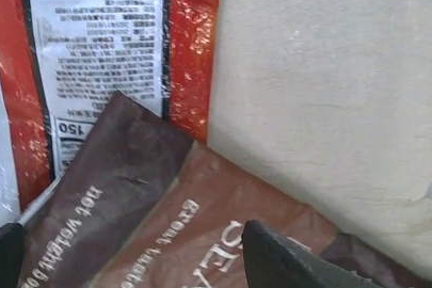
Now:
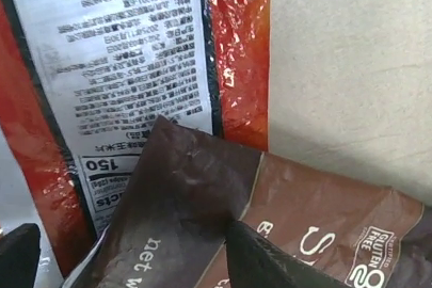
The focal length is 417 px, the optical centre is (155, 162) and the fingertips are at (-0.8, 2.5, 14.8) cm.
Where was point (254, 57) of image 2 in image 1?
[200, 65]
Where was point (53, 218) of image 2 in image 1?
[25, 166]
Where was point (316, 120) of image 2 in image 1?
[252, 134]
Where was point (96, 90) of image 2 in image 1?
[74, 61]
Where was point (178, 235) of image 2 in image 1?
[116, 189]
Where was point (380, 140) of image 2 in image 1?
[307, 165]
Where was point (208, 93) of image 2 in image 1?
[161, 85]
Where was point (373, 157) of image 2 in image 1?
[302, 180]
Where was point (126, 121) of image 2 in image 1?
[93, 91]
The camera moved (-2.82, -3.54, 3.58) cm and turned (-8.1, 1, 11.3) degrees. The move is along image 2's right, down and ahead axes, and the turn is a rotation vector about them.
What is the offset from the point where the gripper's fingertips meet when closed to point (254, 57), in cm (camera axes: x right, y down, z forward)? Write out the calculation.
Same point in image 1: (200, 65)
Lens distortion: small
Without the rotation = (200, 65) rotated by (8.1, -1, -11.3) degrees = (168, -6)
Disparity in x = 168 - 254 = -86 px
Pixels from centre = 168 - 155 = 13 px
Depth = (focal length * move right - pixels from centre * move ahead) / disparity = (417 * (-2.82) - 13 * 3.58) / (-86) = (-1175.94 - 46.54) / (-86) = -1222.48 / (-86) = 14.2 cm
Right of the camera = (x - centre x) * depth / focal length = (254 - 155) * 14.2 / 417 = 3.4 cm
Down from the camera = (y - centre y) * depth / focal length = (57 - 162) * 14.2 / 417 = -3.6 cm
Offset = (right, down, depth) - fingertips = (3.4, -3.6, 14.2) - (-0.8, 2.5, 14.8) = (4.2, -6.1, -0.6) cm
Is that point where the fingertips would close? no
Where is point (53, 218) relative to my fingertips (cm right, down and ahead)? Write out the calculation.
Same point in image 1: (25, 166)
Lens distortion: small
Without the rotation = (25, 166) rotated by (8.1, -1, -11.3) degrees = (14, 133)
Disparity in y = 133 - 218 = -85 px
Pixels from centre = 133 - 162 = -29 px
Depth = (focal length * move down - pixels from centre * move ahead) / disparity = (417 * (-3.54) - (-29) * 3.58) / (-85) = (-1476.18 - (-103.82)) / (-85) = -1372.36 / (-85) = 16.1 cm
Right of the camera = (x - centre x) * depth / focal length = (53 - 155) * 16.1 / 417 = -3.9 cm
Down from the camera = (y - centre y) * depth / focal length = (218 - 162) * 16.1 / 417 = 2.2 cm
Offset = (right, down, depth) - fingertips = (-3.9, 2.2, 16.1) - (-0.8, 2.5, 14.8) = (-3.1, -0.3, 1.3) cm
Is that point where the fingertips would close? maybe
